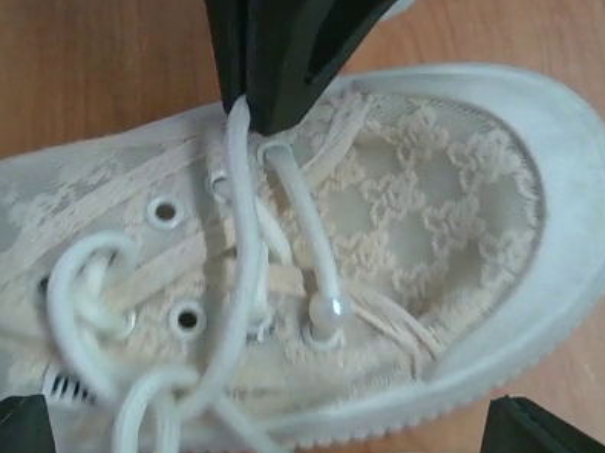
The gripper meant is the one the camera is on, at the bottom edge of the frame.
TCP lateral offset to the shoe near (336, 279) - Right 0.015 m
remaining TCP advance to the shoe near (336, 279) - 0.045 m
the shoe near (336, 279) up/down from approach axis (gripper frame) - Up 0.002 m
